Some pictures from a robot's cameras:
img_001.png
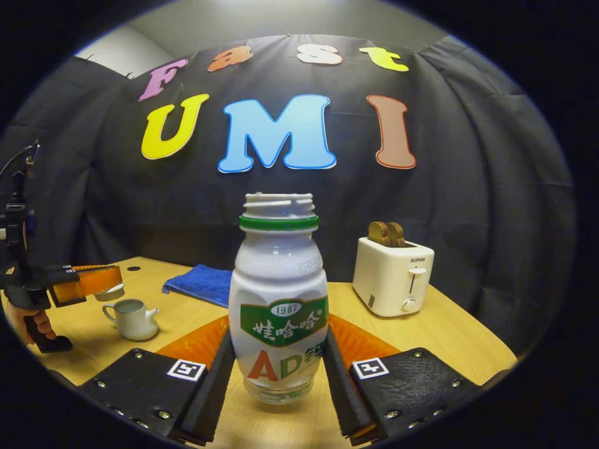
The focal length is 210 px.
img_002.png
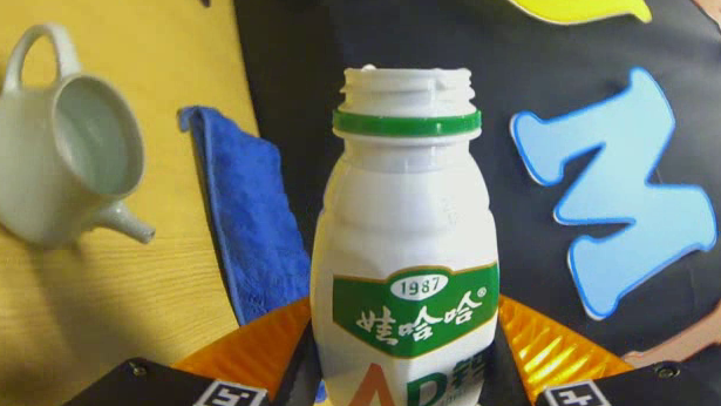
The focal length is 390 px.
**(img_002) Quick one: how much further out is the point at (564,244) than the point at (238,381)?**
around 34.7 cm

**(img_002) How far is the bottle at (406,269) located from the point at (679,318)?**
around 63.1 cm

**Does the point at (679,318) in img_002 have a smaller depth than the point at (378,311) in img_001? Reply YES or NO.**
NO

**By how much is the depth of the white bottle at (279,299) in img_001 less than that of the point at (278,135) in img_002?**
43.6 cm

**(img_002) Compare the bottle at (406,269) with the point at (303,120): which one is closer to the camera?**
the bottle at (406,269)

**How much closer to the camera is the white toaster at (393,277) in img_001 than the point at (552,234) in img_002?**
10.6 cm

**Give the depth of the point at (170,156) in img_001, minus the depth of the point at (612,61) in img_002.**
12.8 cm

